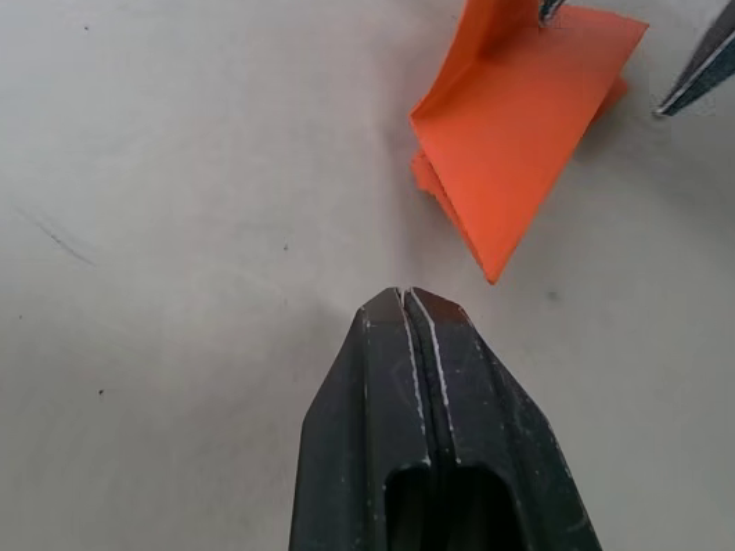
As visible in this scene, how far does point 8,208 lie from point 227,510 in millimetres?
76

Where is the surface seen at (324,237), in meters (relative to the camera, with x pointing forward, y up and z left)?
(0.123, 0.009, 0.010)

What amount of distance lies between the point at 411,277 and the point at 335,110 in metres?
0.051

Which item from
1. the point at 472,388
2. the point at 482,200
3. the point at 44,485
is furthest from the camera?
the point at 482,200

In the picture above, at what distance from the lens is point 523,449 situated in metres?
0.062

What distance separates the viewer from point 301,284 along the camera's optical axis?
4.57 inches

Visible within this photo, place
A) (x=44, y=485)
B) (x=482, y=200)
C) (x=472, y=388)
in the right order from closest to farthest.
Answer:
1. (x=472, y=388)
2. (x=44, y=485)
3. (x=482, y=200)

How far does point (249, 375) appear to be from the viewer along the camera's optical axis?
104mm

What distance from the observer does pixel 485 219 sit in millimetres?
121

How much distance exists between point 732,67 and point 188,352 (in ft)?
0.480

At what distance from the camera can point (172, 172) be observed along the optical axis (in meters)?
0.122

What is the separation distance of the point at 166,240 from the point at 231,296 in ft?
0.062

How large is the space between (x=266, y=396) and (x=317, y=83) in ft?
0.282

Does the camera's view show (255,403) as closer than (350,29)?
Yes

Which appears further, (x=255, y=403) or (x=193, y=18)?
(x=193, y=18)

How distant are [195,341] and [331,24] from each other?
10.2 centimetres

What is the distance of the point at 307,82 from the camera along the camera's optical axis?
0.476ft

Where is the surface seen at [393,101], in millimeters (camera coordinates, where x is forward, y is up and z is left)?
(147, 47, -7)

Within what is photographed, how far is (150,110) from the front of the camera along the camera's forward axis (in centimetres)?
13.0

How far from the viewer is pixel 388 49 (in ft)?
0.516

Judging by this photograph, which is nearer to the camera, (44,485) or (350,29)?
(44,485)

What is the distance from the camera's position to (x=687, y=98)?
5.50 inches

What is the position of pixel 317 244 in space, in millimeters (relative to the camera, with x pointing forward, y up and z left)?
(121, 7, 11)
